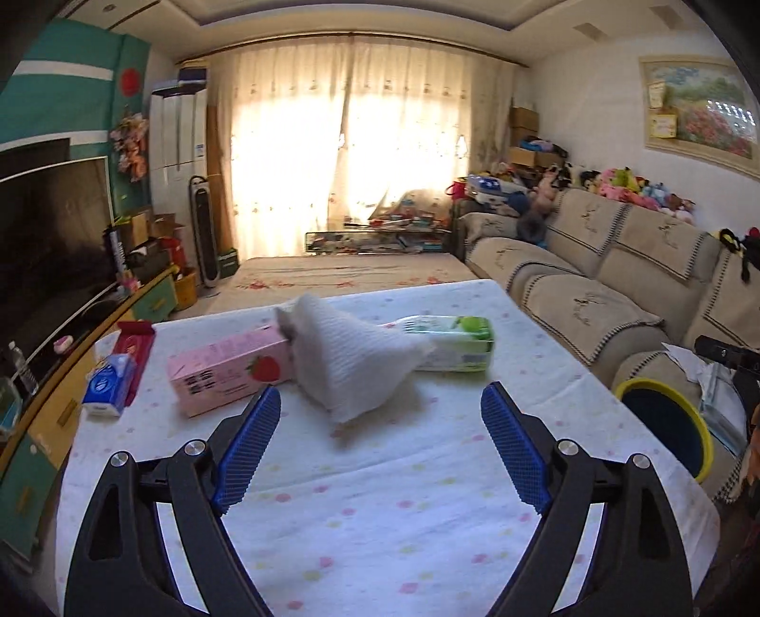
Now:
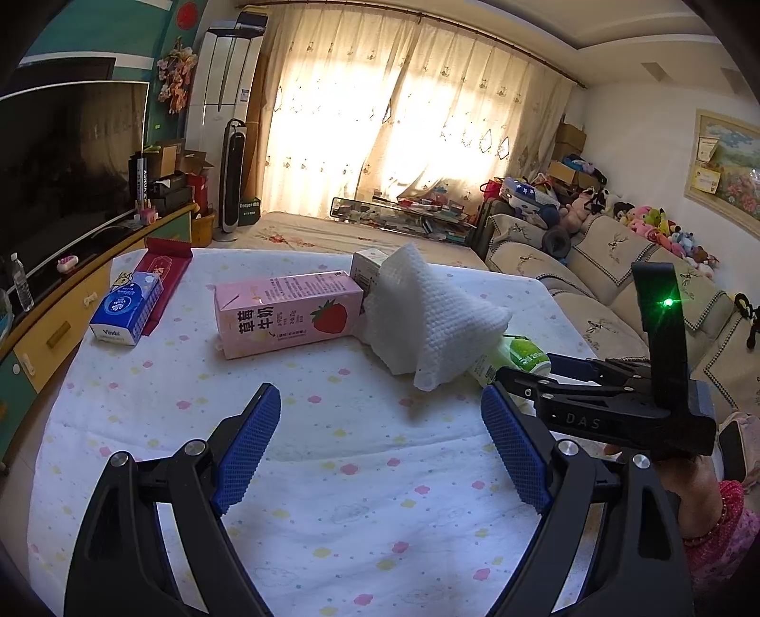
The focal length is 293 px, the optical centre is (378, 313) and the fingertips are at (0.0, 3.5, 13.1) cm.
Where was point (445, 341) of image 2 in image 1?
[348, 376]
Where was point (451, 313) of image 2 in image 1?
[350, 350]
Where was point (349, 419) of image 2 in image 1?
[285, 456]
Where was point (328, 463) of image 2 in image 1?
[264, 494]
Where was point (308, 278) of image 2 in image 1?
[240, 338]
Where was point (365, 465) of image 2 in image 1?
[296, 494]
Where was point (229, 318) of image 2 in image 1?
[180, 385]
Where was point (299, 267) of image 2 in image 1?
[244, 325]
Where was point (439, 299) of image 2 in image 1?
[337, 339]
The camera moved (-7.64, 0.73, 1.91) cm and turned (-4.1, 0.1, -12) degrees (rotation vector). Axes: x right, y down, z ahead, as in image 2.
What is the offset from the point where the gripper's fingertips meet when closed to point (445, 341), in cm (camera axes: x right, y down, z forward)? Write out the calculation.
In image 1: (348, 376)
Lens distortion: small
Corrected for the turn = (348, 376) rotated by (4.1, -0.1, 12) degrees = (338, 347)
Parallax in x = 338 - 445 = -107 px
Pixels from centre = 338 - 378 = -40 px
Depth = (focal length * move right - pixels from centre * move ahead) / parallax = (293 * (-7.64) - (-40) * 1.91) / (-107) = (-2238.52 - (-76.4)) / (-107) = -2162.12 / (-107) = 20.2 cm
Right of the camera ~ 4.8 cm
Down from the camera ~ 2.0 cm
Offset = (right, down, depth) - fingertips = (4.8, 2.0, 20.2) - (0.0, 3.5, 13.1) = (4.8, -1.5, 7.1) cm
Between the fingers? no
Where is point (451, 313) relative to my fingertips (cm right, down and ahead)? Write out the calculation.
In image 1: (350, 350)
Lens distortion: small
Corrected for the turn = (350, 350) rotated by (4.1, -0.1, 12) degrees = (345, 322)
Parallax in x = 345 - 451 = -106 px
Pixels from centre = 345 - 378 = -33 px
Depth = (focal length * move right - pixels from centre * move ahead) / parallax = (293 * (-7.64) - (-33) * 1.91) / (-106) = (-2238.52 - (-63.03)) / (-106) = -2175.49 / (-106) = 20.5 cm
Right of the camera ~ 5.3 cm
Down from the camera ~ 0.1 cm
Offset = (right, down, depth) - fingertips = (5.3, 0.1, 20.5) - (0.0, 3.5, 13.1) = (5.3, -3.4, 7.4) cm
Between the fingers? no
